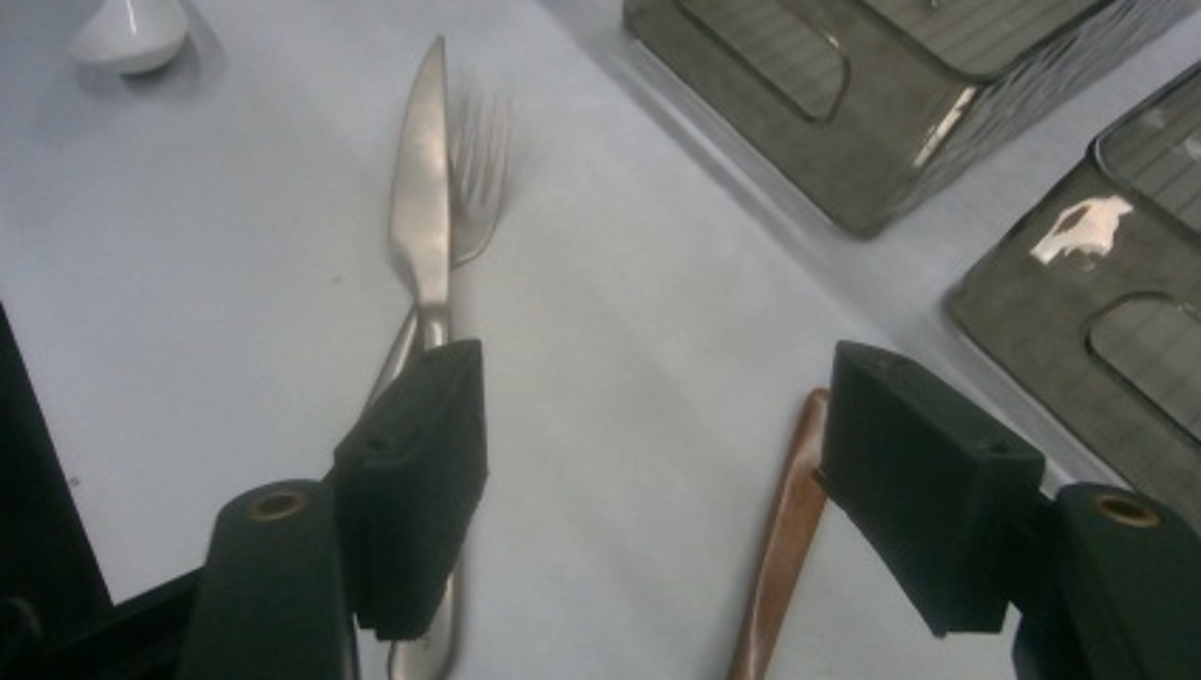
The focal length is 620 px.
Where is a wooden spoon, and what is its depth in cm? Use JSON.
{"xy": [786, 553], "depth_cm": 17.6}
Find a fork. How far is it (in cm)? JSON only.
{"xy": [485, 148], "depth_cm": 24.5}
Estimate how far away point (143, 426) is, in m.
0.193
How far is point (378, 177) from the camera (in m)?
0.238
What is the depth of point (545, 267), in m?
0.222
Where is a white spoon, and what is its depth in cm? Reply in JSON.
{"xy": [134, 32], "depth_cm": 24.8}
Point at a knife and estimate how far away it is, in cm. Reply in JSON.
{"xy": [429, 185], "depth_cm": 22.1}
